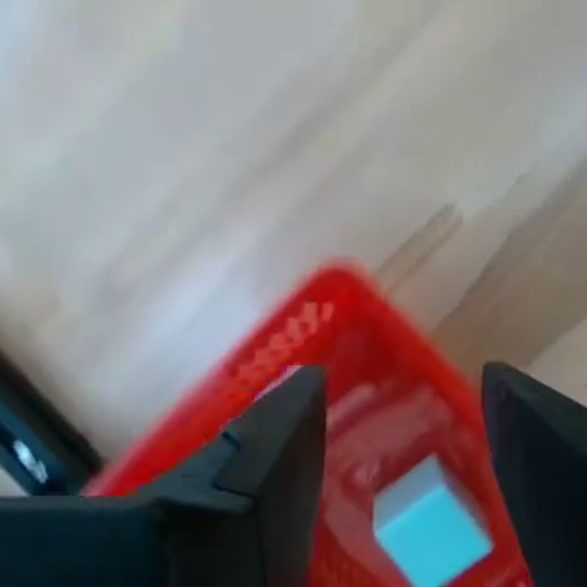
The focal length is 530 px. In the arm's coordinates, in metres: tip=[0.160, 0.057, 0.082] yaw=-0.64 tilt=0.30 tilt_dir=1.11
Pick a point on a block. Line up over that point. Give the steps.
Block: at (432, 537)
Spot straight below the gripper: (403, 337)
Error right in the picture ≈ 0.010 m
Error up in the picture ≈ -0.066 m
Picture right, in the arm's axes = (cos(yaw), sin(yaw)) = (cos(-0.64), sin(-0.64)) = (0.802, -0.597)
Picture up, in the arm's axes = (-sin(yaw), cos(yaw)) = (0.597, 0.802)
Move = error right × picture right + error up × picture up = 0.010 × (0.802, -0.597) + (-0.066) × (0.597, 0.802) = (-0.031, -0.059) m
Goal = tip + move = (0.160, 0.057) + (-0.031, -0.059) = (0.129, -0.002) m
Distance to move = √((-0.031)² + (-0.059)²) = 0.067 m
Lined up to begin with (within 0.02 m)? 0.067 ≥ 0.02, so no
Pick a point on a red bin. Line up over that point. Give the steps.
Red bin: at (403, 410)
Spot straight below the gripper: (403, 337)
Error right in the picture ≈ 0.001 m
Error up in the picture ≈ -0.029 m
Picture right, in the arm's axes = (cos(yaw), sin(yaw)) = (cos(-0.64), sin(-0.64)) = (0.802, -0.597)
Picture up, in the arm's axes = (-sin(yaw), cos(yaw)) = (0.597, 0.802)
Move = error right × picture right + error up × picture up = 0.001 × (0.802, -0.597) + (-0.029) × (0.597, 0.802) = (-0.017, -0.024) m
Goal = tip + move = (0.160, 0.057) + (-0.017, -0.024) = (0.143, 0.033) m
Distance to move = √((-0.017)² + (-0.024)²) = 0.029 m
Lined up to begin with (within 0.02 m)? 0.029 ≥ 0.02, so no
